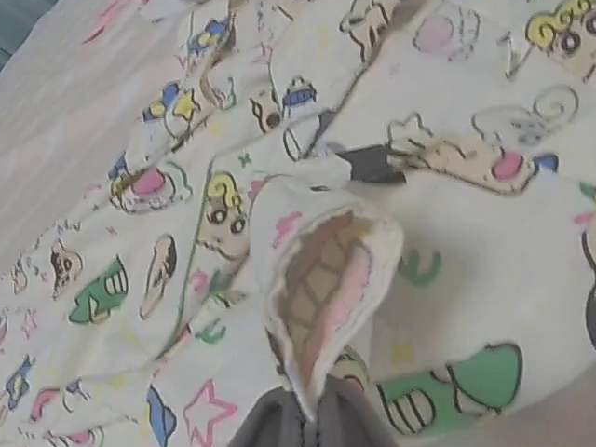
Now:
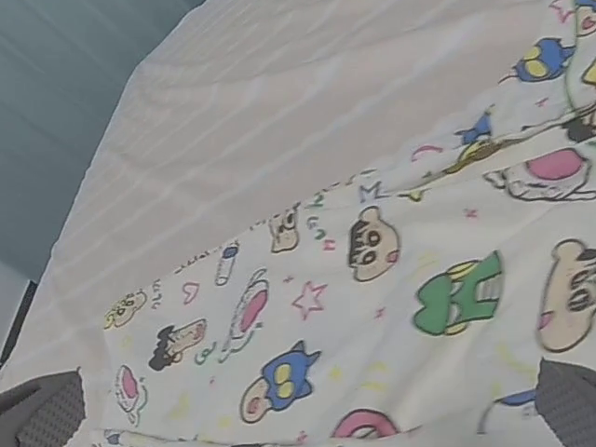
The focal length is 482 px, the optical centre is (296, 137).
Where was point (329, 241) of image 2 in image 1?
[43, 274]
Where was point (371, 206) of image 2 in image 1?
[56, 240]
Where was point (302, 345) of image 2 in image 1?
[27, 357]
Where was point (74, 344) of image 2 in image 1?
out of view
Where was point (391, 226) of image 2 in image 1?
[74, 252]
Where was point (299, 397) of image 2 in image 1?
[22, 395]
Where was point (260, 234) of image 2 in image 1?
[6, 281]
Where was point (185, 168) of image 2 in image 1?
out of view
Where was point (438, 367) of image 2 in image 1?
[91, 347]
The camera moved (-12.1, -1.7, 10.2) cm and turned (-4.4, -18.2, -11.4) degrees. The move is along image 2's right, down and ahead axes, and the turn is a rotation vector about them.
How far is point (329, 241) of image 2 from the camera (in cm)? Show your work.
In image 1: (43, 274)
Lens distortion: too large to triangulate
Depth by eye ≈ 30.9 cm
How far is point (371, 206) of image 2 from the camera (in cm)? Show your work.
In image 1: (56, 240)
Lens distortion: too large to triangulate
Depth by eye ≈ 28.9 cm
